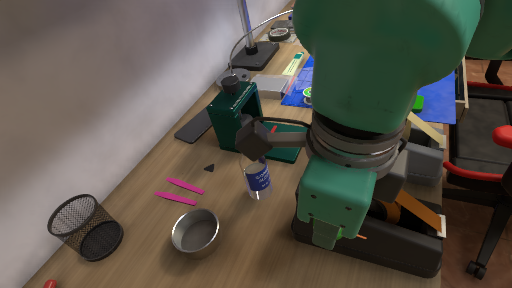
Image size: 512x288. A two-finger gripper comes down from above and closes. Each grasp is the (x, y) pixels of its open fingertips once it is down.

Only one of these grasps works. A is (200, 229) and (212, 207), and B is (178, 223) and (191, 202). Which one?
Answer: A

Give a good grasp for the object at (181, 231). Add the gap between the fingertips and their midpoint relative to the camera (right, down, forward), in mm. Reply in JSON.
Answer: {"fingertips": [[179, 257], [226, 231]], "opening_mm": 90, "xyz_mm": [-92, 175, 493]}

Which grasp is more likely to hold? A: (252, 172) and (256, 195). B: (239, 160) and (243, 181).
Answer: A

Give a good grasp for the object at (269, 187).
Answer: [[237, 188], [280, 174]]

